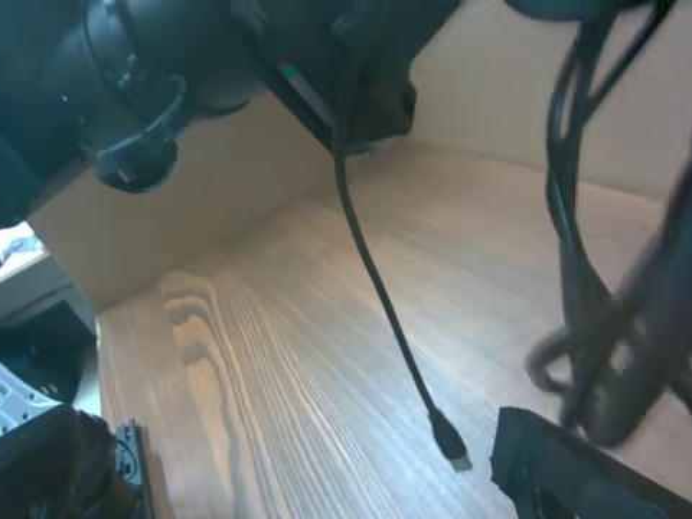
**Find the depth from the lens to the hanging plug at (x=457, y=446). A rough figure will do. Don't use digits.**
Eighteen inches

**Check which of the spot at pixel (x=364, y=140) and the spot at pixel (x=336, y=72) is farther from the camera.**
The spot at pixel (x=364, y=140)

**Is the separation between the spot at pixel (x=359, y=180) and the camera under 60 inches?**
Yep

